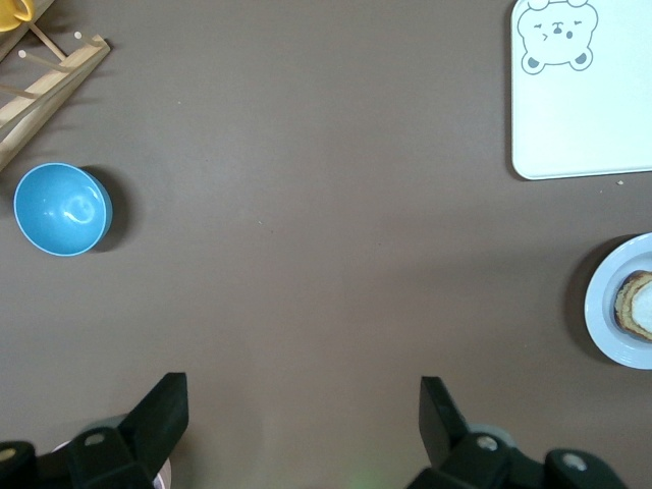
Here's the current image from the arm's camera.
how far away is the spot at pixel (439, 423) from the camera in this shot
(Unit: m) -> 0.121m, roughly.
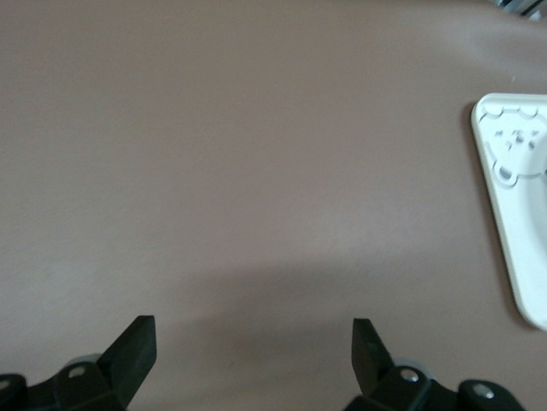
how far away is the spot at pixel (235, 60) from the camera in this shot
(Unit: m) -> 0.333m, roughly.
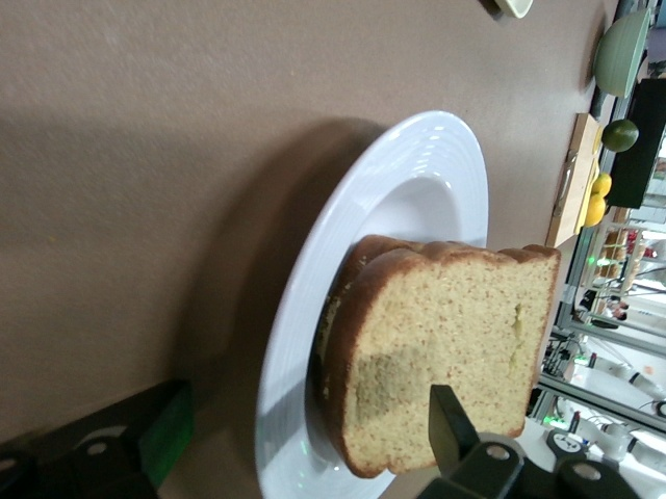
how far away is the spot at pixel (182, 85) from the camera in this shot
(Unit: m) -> 0.119m, roughly.
